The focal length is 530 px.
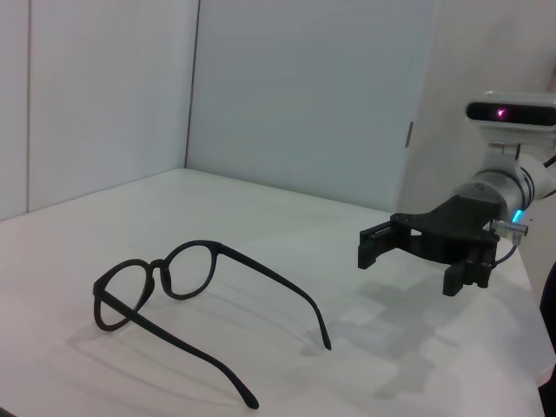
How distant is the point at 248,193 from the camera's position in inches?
34.92

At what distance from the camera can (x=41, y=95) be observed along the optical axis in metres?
0.611

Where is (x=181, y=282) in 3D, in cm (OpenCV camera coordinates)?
(-9.0, 7.1, 52.3)

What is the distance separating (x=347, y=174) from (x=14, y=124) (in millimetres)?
526

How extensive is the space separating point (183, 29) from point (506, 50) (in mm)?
1216

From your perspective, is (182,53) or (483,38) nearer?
(182,53)

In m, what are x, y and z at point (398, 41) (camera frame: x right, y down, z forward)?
(0.197, -0.266, 0.832)

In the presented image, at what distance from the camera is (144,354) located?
0.400 metres

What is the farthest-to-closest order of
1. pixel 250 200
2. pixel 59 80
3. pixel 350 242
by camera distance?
pixel 250 200
pixel 350 242
pixel 59 80

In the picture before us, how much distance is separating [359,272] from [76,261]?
0.309 m

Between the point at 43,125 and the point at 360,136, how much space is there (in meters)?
0.492

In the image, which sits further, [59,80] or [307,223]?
[307,223]

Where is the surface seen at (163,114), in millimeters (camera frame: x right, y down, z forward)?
(-180, -161, 878)

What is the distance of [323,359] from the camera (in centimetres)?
42.7

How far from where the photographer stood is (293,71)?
35.04 inches

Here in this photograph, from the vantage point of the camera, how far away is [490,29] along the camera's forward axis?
1688 mm

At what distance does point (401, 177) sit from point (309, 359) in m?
0.532

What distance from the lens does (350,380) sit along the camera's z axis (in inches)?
15.95

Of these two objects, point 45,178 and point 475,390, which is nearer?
point 475,390

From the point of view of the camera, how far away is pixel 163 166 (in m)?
0.918

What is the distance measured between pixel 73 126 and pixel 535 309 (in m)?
0.587

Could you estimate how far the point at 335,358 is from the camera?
43.1 cm

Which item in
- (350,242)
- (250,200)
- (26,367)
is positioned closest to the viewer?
(26,367)
